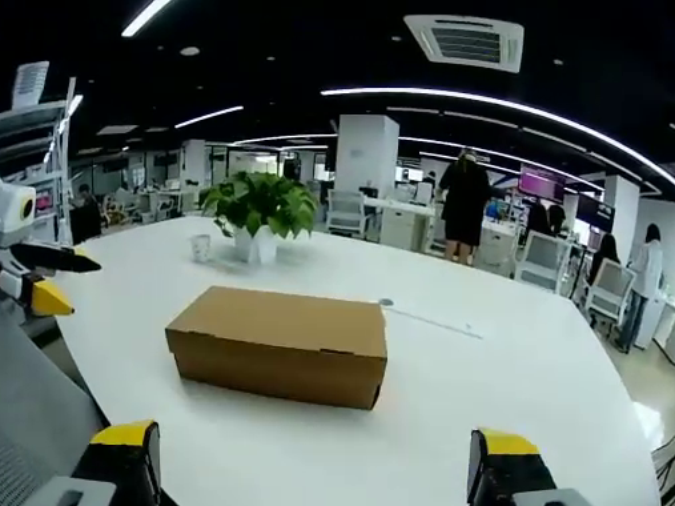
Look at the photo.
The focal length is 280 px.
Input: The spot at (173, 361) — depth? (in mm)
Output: The spot at (173, 361) is at a depth of 380 mm.
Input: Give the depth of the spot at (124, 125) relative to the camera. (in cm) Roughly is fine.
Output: Relative to the camera, the spot at (124, 125) sits at a depth of 430 cm.
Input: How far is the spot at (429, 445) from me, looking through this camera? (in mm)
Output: Along the camera's viewing axis, the spot at (429, 445) is 278 mm out.
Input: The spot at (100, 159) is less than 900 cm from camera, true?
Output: Yes
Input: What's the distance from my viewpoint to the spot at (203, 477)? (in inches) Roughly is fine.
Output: From where the picture was taken, the spot at (203, 477) is about 8 in away.
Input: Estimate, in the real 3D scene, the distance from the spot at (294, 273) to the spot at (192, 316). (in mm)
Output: A straight line from the spot at (294, 273) to the spot at (192, 316) would be 480 mm long.
